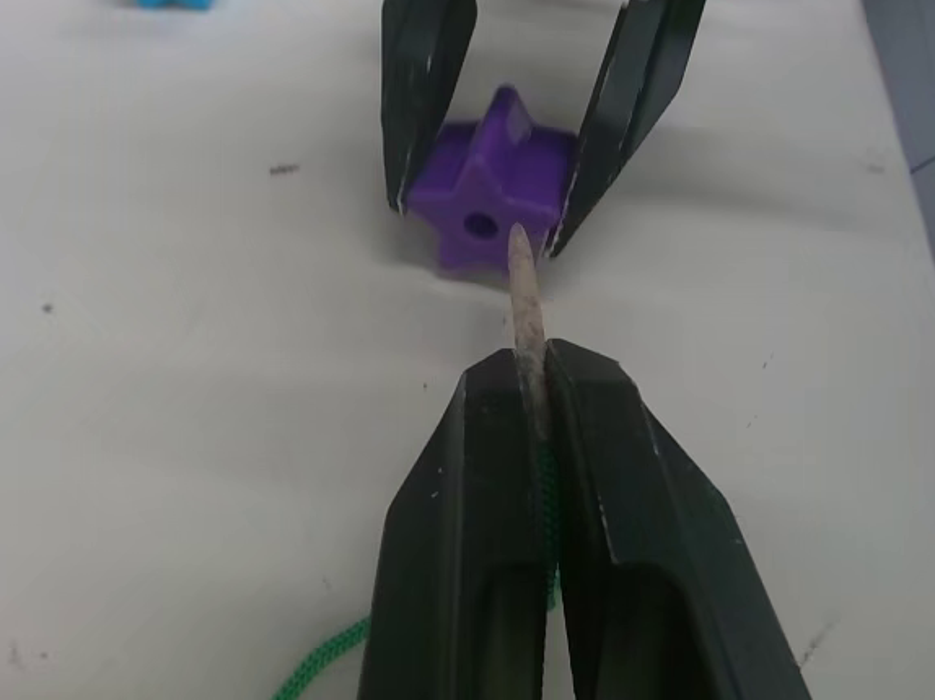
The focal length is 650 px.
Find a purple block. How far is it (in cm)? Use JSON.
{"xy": [492, 178], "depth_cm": 13.1}
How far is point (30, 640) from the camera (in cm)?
10.9
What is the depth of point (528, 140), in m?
0.145
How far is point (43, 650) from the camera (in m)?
0.108
